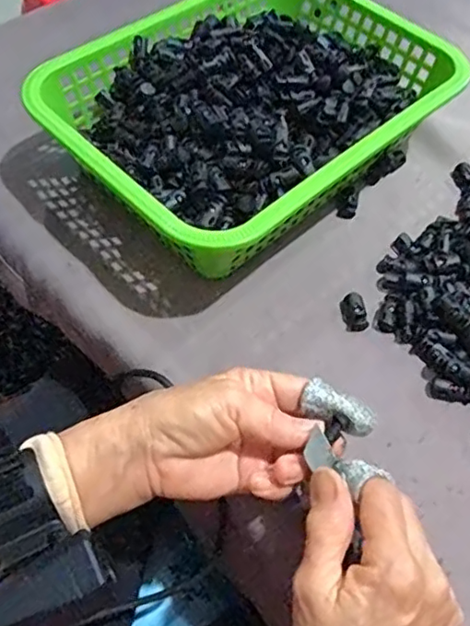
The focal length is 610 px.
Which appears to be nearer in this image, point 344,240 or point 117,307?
point 117,307

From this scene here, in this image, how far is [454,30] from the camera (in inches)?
25.10

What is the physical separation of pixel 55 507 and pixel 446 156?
1.376 ft

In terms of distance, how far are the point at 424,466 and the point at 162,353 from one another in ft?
0.59

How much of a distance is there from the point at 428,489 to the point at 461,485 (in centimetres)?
2.1

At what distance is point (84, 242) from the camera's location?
45.2 cm

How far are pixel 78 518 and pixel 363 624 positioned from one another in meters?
0.15

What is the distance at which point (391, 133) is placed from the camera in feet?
1.40

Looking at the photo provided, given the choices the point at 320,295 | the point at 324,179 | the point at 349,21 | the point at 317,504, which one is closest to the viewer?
the point at 317,504

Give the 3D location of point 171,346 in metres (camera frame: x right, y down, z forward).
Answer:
(-0.042, 0.022, 0.407)

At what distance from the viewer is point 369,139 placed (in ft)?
1.36

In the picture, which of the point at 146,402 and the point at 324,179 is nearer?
the point at 146,402

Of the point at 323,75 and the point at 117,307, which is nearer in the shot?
the point at 117,307

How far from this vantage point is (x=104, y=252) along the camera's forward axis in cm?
44.9

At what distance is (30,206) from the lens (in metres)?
0.47

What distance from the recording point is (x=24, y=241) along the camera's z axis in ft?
1.50

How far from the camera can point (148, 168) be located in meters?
0.42

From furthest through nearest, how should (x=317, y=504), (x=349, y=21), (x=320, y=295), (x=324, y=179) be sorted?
(x=349, y=21)
(x=320, y=295)
(x=324, y=179)
(x=317, y=504)

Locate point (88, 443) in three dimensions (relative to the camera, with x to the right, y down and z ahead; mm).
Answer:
(-77, 69, 321)

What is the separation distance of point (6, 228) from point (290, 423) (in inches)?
10.72

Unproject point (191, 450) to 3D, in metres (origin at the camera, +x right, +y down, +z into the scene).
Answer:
(-0.023, 0.073, 0.323)

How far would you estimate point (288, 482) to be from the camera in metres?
0.32

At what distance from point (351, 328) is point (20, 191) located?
276 millimetres
